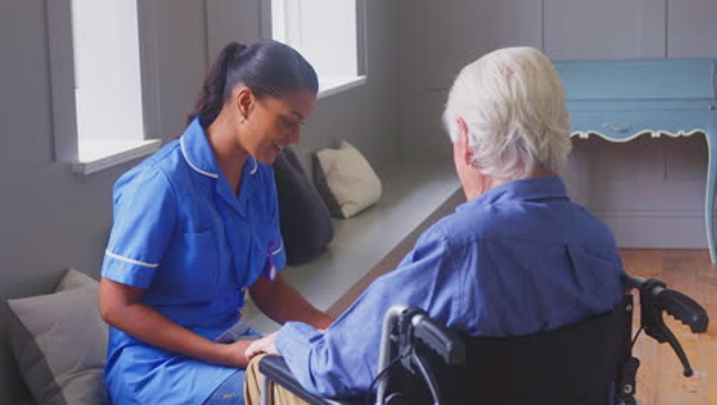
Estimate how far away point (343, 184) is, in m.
4.914
